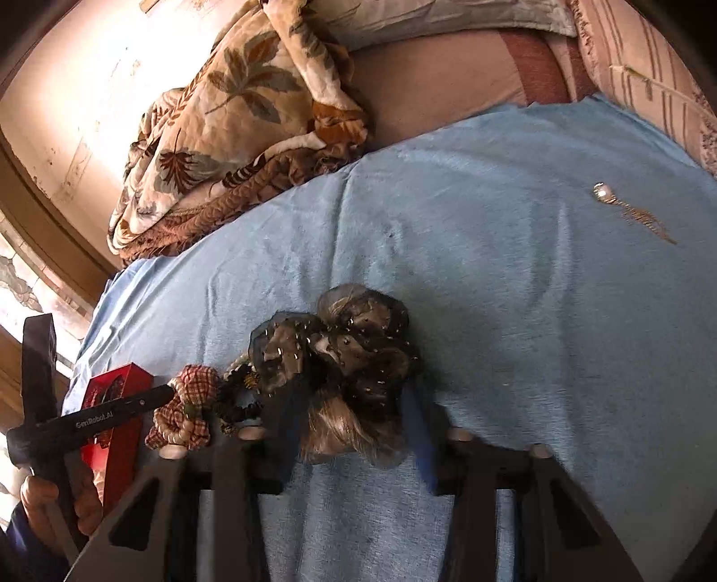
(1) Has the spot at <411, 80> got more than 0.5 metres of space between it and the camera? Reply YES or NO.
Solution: NO
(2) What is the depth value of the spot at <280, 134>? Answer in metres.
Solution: 0.337
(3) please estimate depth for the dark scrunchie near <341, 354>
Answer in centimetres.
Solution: 11.5
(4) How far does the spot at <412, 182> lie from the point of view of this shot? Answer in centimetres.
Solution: 24.7
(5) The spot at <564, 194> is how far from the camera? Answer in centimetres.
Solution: 15.5
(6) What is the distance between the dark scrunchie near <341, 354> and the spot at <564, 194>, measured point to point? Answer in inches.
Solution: 8.1
